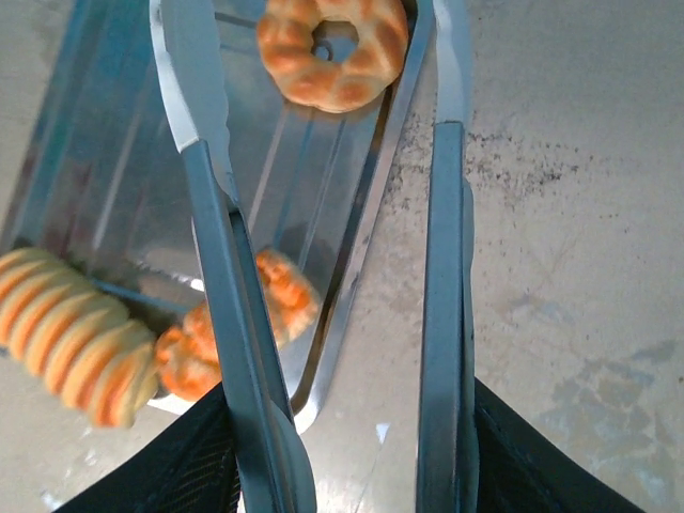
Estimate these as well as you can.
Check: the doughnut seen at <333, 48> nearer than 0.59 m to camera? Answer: Yes
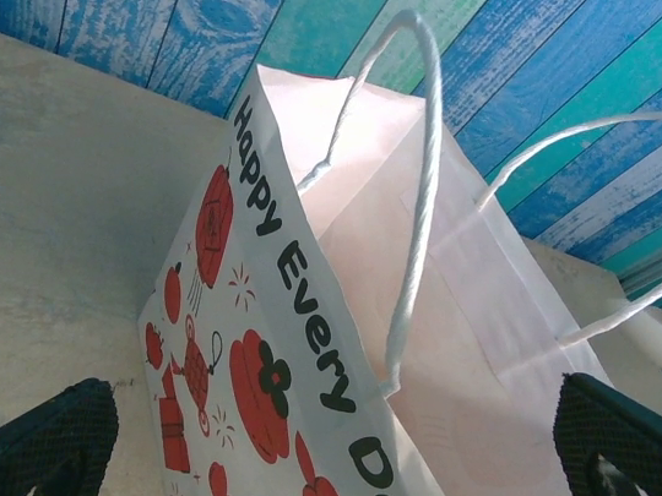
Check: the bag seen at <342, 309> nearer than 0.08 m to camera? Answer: No
